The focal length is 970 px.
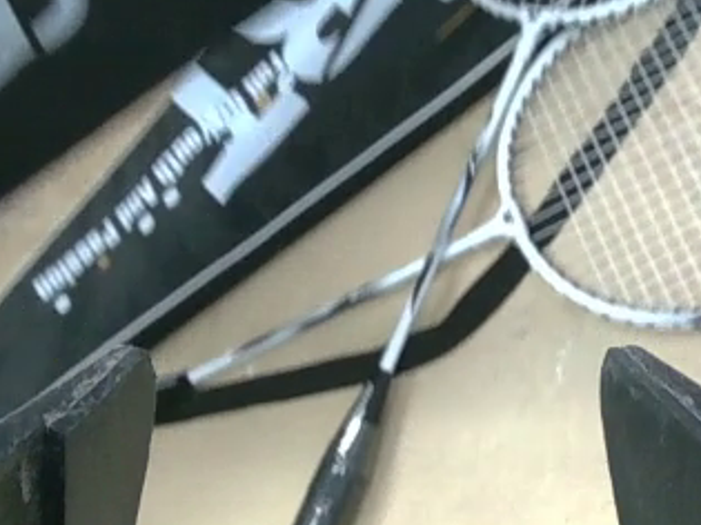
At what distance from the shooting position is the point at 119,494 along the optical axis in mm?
131

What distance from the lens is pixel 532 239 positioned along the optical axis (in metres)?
0.49

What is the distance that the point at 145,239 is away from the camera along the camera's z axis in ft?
2.05

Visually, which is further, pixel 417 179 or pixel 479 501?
pixel 417 179

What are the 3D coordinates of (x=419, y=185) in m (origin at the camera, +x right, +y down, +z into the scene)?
(0.040, -0.044, 0.549)

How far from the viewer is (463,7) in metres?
0.57

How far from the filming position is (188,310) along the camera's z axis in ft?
1.93

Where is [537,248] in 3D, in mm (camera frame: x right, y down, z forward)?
(96, -7, 491)

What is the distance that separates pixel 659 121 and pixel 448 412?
18.3 cm

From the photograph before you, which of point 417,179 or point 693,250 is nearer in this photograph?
point 693,250

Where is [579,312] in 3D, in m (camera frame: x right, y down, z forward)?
(0.113, 0.025, 0.473)

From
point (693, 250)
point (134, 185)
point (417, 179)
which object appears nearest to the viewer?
point (693, 250)

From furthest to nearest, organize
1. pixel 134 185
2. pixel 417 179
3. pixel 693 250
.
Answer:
pixel 134 185 → pixel 417 179 → pixel 693 250

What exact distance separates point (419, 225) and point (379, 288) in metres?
0.04

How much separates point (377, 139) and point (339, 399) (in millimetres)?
152

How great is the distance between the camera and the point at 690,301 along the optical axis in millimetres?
444

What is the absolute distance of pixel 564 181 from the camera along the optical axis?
19.75 inches

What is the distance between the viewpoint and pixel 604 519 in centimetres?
42.9

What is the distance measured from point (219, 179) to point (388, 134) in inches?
4.68

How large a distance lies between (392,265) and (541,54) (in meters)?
0.14

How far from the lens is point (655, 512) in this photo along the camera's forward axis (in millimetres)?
119

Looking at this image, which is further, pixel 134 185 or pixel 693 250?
pixel 134 185

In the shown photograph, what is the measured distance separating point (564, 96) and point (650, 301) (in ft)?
0.42
